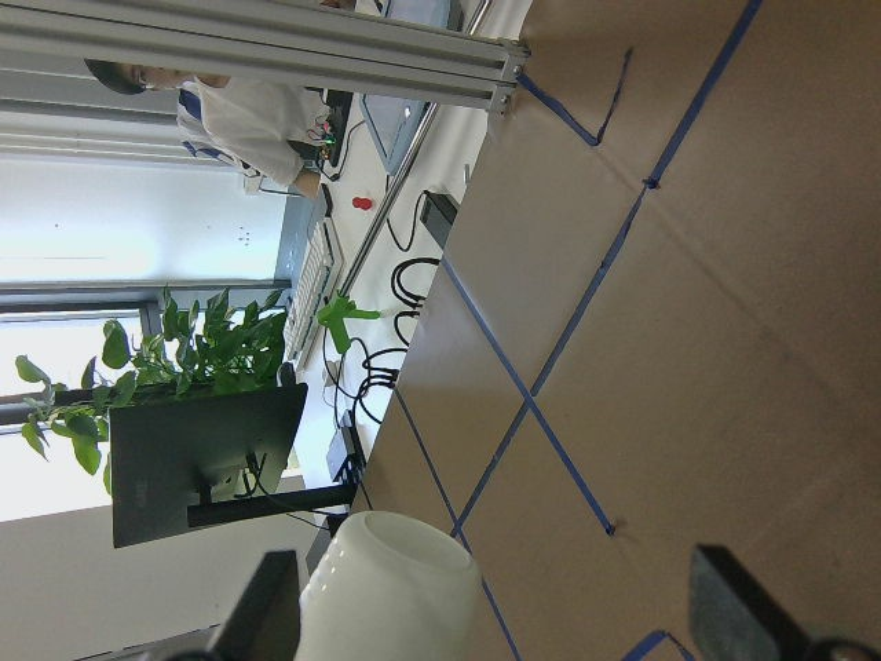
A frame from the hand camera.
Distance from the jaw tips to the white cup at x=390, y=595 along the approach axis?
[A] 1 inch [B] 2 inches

B

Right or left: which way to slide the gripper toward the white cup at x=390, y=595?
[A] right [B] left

B

